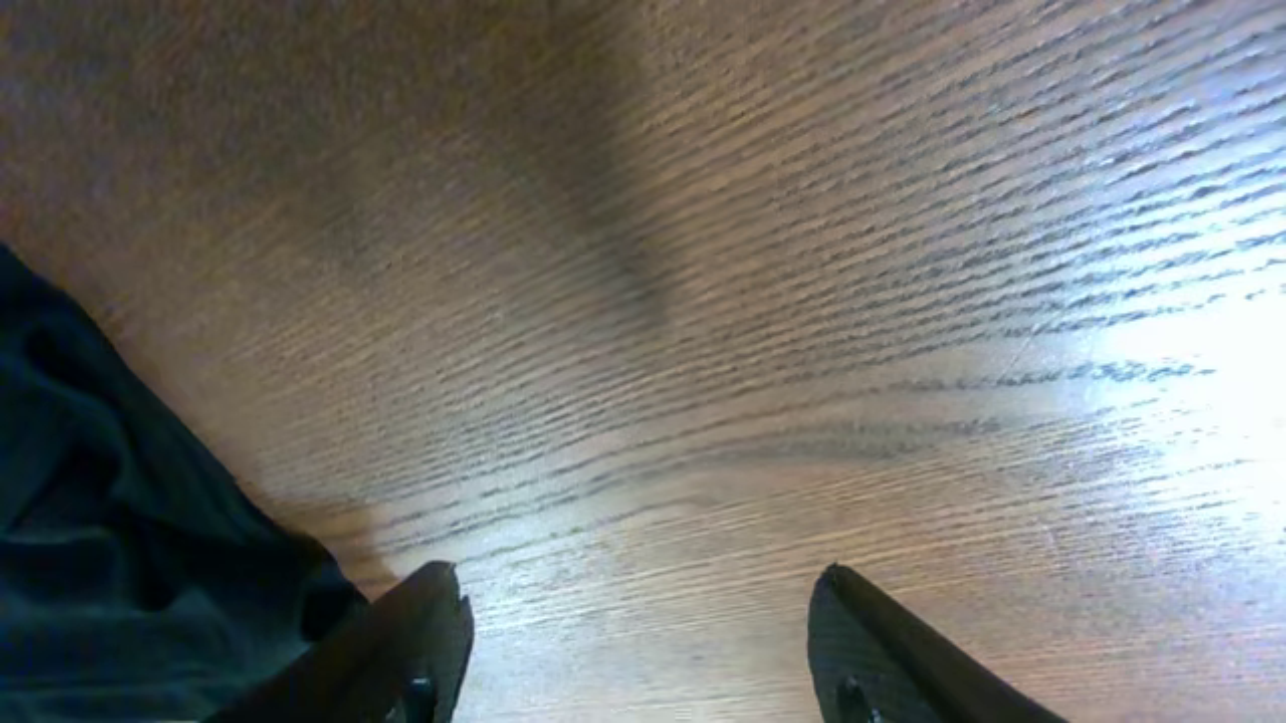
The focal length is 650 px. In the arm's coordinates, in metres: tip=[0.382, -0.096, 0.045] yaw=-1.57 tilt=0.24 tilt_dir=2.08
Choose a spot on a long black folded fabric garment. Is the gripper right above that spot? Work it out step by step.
Long black folded fabric garment: pixel (121, 545)
Spot straight below the gripper: (691, 395)
Offset right in the picture ≈ -0.158 m
Offset up in the picture ≈ -0.062 m
Picture right, in the arm's axes = (cos(yaw), sin(yaw)) = (cos(-1.57), sin(-1.57)) = (0.001, -1.000)
Picture up, in the arm's axes = (-sin(yaw), cos(yaw)) = (1.000, 0.001)
Move = offset right × picture right + offset up × picture up = -0.158 × (0.001, -1.000) + (-0.062) × (1.000, 0.001) = (-0.062, 0.158) m
Goal = tip + move = (0.382, -0.096) + (-0.062, 0.158) = (0.320, 0.062) m
Distance to move = √((-0.062)² + 0.158²) = 0.170 m
Lined up (within 0.02 m)? 0.170 ≥ 0.02, so no
